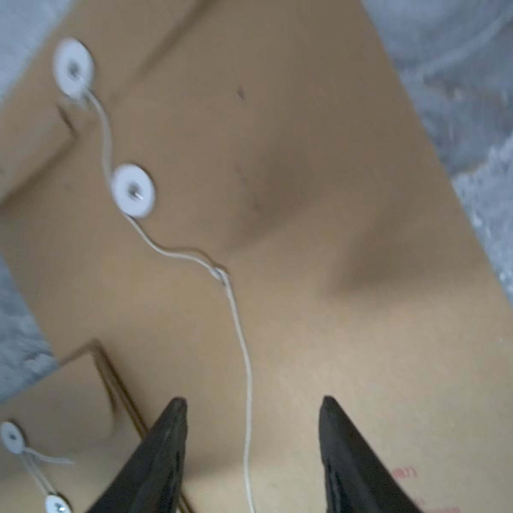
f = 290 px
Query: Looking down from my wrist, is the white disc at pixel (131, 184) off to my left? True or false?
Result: True.
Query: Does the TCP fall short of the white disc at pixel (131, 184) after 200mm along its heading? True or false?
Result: False.
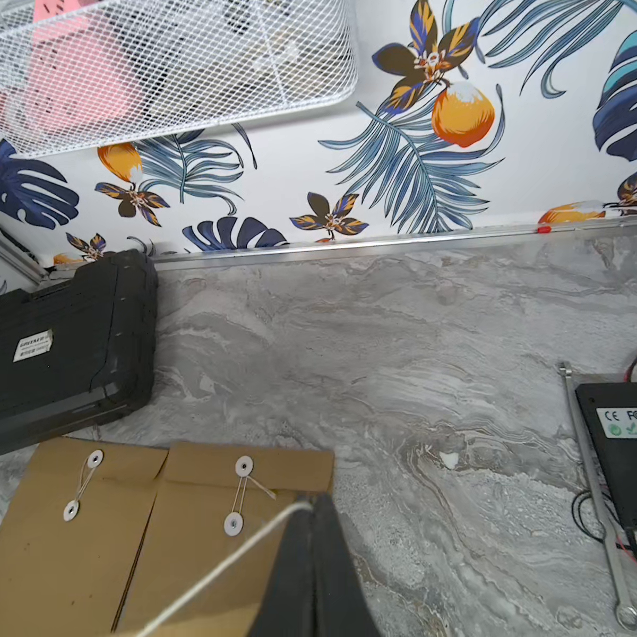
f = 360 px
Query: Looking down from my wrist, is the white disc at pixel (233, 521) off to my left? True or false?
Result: True.
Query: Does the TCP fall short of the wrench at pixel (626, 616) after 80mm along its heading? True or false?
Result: True.
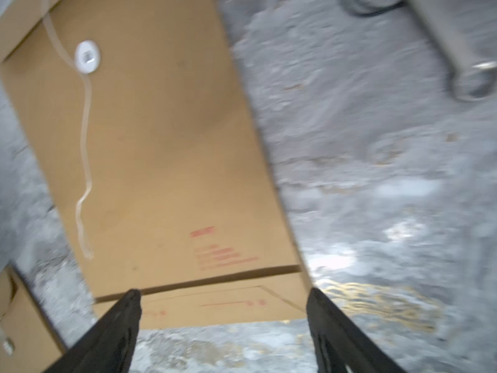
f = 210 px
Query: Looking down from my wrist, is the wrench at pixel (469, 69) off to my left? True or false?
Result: False.
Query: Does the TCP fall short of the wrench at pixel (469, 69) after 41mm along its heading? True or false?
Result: True.
